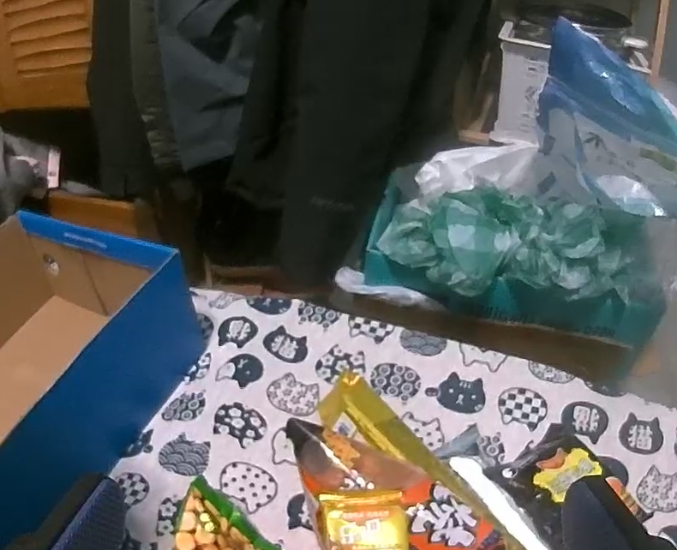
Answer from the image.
Operator: How far away from the viewer does the spot at x=164, y=439 sit, in mm?
Robot: 375 mm
Operator: How far into the scene is the spot at x=72, y=34, counting from the camera, in mm?
Robot: 767 mm
Operator: How far is the spot at x=279, y=433 from me, looking through this camera, in mm?
Robot: 391 mm
Operator: Distance of the spot at x=72, y=34 relative to the spot at x=519, y=158, in mm?
Robot: 751 mm
Operator: Let me know the depth of the spot at x=598, y=349. I need it in mm.
Robot: 549 mm
Operator: Tell me if the spot at x=271, y=472 is nearer to the camera than 300 mm. Yes or no?
Robot: no
Operator: Estimate how far from the lens the spot at x=361, y=129 is. I need it in mm.
Robot: 537 mm
